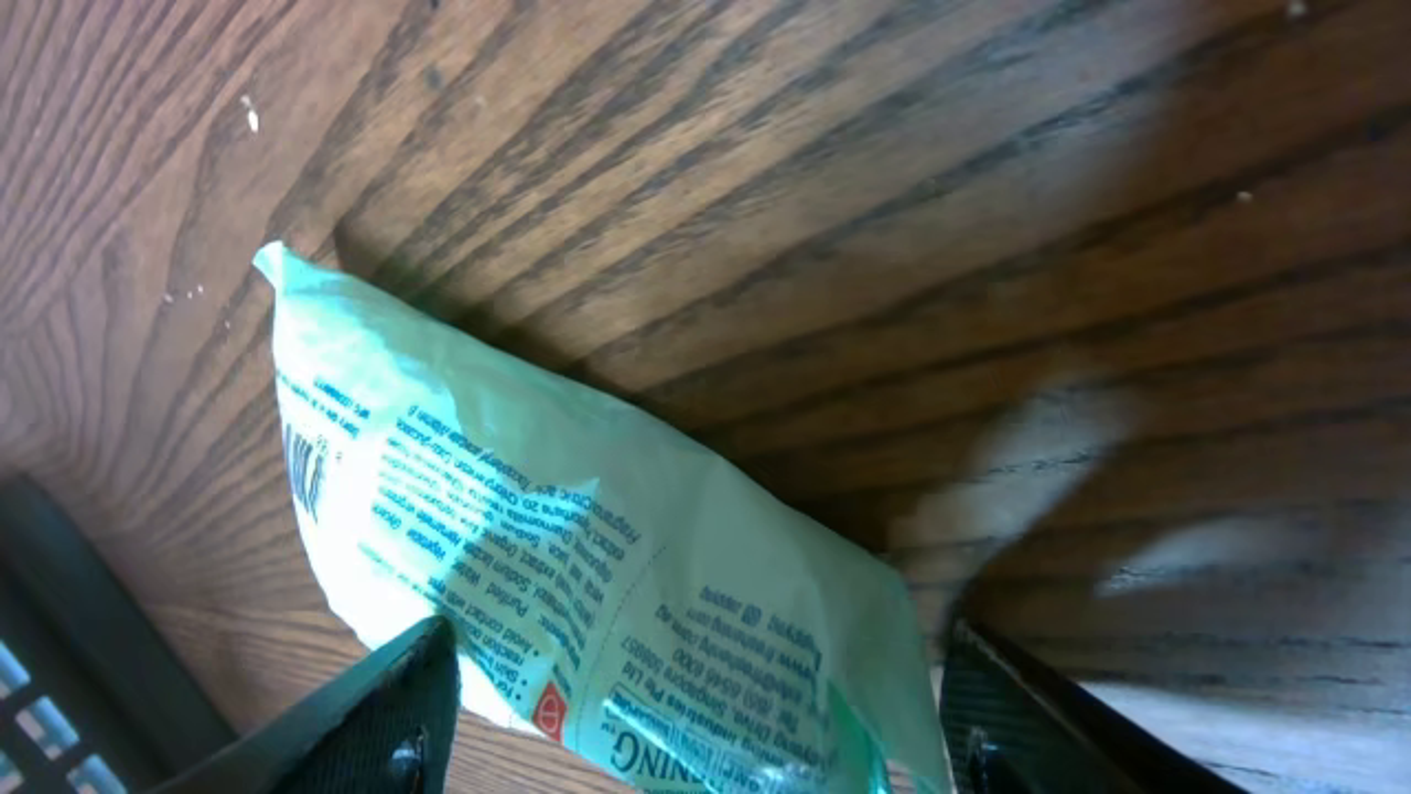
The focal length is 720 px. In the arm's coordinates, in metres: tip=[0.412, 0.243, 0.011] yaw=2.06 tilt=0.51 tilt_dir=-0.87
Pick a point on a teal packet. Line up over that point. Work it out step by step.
Teal packet: at (688, 638)
Spot straight below the gripper: (697, 656)
Error right in the picture ~ 0.002 m
Error up in the picture ~ 0.007 m
Picture right, in the arm's axes = (cos(yaw), sin(yaw)) = (cos(2.06), sin(2.06)) = (-0.470, 0.883)
Picture up, in the arm's axes = (-sin(yaw), cos(yaw)) = (-0.883, -0.470)
Move = error right * picture right + error up * picture up = 0.002 * (-0.470, 0.883) + 0.007 * (-0.883, -0.470) = (-0.007, -0.002) m
Target = tip + move = (0.412, 0.243) + (-0.007, -0.002) = (0.405, 0.241) m
Length of the move = sqrt((-0.007)**2 + (-0.002)**2) = 0.007 m
Lined up before moving (within 0.02 m)? 0.007 < 0.02, so yes
